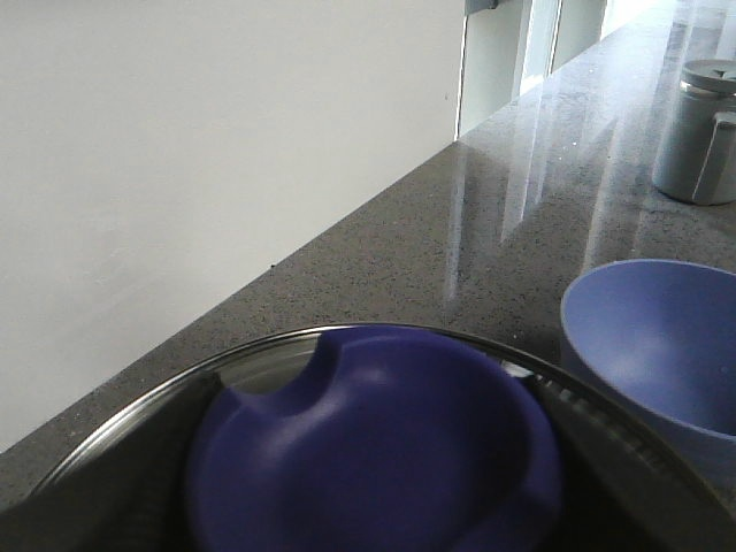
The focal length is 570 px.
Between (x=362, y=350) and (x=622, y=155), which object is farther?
(x=622, y=155)

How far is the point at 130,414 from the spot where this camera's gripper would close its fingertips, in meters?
0.09

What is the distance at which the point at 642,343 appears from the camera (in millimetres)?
397

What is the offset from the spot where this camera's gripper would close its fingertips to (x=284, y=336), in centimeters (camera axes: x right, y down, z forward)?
(-2.8, -0.5, 7.5)

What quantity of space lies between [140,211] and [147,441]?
30.7 cm

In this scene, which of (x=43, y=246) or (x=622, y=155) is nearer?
(x=43, y=246)

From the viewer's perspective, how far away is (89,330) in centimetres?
35.9

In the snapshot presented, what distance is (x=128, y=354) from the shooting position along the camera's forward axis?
392 millimetres

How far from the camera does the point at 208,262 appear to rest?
431mm

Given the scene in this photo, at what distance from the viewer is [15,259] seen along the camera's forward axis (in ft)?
1.00

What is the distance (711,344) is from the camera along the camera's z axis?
0.38m

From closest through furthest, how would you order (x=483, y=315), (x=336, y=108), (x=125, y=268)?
(x=125, y=268) → (x=483, y=315) → (x=336, y=108)

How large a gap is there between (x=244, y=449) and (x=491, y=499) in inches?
1.73

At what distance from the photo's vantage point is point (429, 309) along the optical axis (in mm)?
450

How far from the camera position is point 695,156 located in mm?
566

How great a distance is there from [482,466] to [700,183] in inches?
22.69

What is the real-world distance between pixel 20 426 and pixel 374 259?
11.41 inches

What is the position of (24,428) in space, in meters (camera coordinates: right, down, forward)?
(-0.206, 0.105, 0.343)

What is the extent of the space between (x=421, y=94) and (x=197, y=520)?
59.1 centimetres

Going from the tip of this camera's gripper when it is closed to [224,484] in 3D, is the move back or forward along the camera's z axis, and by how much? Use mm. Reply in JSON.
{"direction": "back", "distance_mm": 20}

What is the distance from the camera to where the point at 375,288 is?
1.559ft

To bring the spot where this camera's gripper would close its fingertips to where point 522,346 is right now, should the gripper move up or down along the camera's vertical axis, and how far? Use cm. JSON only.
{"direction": "down", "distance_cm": 3.5}

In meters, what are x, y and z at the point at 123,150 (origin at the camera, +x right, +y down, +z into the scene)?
(-0.146, -0.061, 0.339)

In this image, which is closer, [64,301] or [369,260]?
[64,301]

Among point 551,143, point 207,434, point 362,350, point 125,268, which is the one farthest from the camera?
point 551,143

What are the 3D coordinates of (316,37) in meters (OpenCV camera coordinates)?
(-0.041, -0.172, 0.455)

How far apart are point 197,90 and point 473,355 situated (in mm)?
316
